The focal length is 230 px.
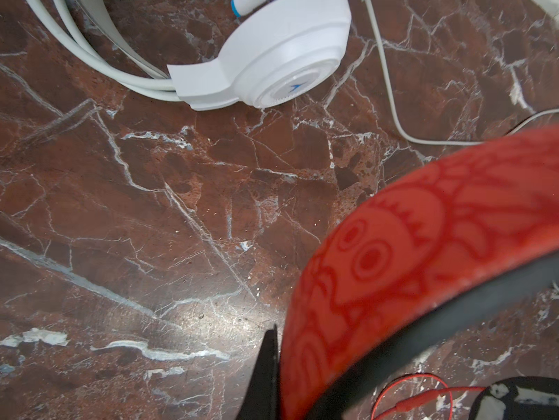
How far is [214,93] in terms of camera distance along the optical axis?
16.3 centimetres

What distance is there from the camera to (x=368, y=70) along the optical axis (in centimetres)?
24.7

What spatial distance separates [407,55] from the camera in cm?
25.6

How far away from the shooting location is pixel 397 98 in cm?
26.1

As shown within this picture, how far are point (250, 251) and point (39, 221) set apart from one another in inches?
6.87

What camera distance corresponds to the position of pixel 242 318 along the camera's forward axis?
0.823ft

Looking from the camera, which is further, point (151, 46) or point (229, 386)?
point (229, 386)

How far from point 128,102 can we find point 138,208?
84 millimetres

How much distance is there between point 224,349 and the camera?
25.0cm

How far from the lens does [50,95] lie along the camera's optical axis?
0.184 metres

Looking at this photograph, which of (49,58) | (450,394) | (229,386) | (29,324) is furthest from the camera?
(450,394)

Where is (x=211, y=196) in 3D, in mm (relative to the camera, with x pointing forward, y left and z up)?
(225, 64, 12)

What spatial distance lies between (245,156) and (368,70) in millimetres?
156

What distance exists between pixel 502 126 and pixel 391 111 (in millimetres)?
176

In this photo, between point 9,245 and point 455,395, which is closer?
point 9,245

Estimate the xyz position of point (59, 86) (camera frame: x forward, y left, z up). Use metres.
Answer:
(0.185, 0.170, 0.090)

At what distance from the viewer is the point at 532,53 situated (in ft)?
0.987

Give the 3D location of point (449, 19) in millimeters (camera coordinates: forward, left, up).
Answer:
(263, -193, 202)

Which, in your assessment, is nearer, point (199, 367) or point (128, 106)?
point (128, 106)

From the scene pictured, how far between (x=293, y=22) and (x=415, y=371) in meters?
0.412

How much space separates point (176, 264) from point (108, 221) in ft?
0.220

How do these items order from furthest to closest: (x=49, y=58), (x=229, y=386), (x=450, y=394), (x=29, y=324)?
1. (x=450, y=394)
2. (x=229, y=386)
3. (x=29, y=324)
4. (x=49, y=58)

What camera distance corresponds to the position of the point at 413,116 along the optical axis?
269 mm
